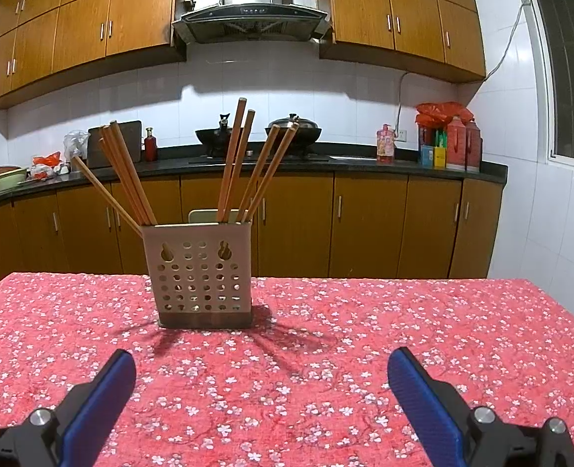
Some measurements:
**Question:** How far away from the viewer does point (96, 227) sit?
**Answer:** It's about 1.42 m away.

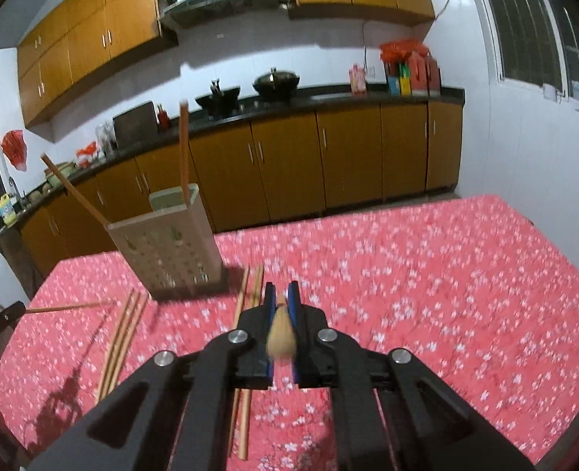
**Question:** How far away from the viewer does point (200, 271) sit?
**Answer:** It's about 0.30 m away.

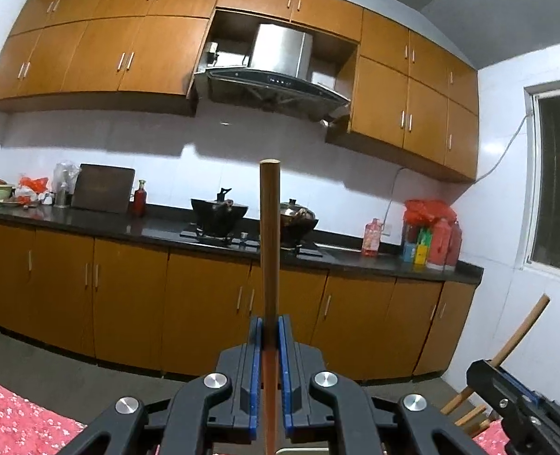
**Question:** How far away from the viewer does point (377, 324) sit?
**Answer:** It's about 1.47 m away.

